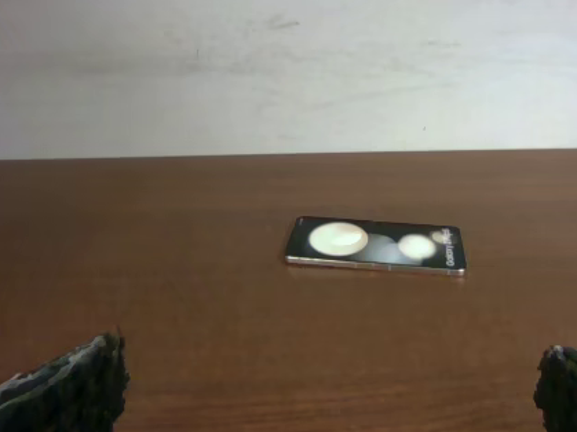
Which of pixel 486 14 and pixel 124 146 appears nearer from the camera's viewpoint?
pixel 486 14

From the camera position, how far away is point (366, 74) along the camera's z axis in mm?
575

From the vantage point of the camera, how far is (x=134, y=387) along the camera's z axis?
31.6 cm

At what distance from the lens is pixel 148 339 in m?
0.35

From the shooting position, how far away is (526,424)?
259 mm

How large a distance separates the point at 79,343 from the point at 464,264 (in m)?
0.32

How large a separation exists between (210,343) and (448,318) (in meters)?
0.18

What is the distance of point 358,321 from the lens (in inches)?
13.75

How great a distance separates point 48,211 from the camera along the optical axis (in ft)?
1.79

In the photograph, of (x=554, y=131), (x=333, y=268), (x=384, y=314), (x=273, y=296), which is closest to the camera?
(x=384, y=314)

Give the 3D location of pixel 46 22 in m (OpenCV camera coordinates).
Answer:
(-0.296, -0.238, 0.581)

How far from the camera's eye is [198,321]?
365 mm

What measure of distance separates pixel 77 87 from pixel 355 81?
0.37 meters

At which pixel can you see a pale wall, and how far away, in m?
(340, 44), 0.559 m

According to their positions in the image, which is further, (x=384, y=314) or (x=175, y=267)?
(x=175, y=267)

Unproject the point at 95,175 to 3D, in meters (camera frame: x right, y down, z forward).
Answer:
(-0.251, -0.054, 0.619)

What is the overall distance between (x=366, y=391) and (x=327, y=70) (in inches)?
16.41

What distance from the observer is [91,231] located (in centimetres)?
49.8
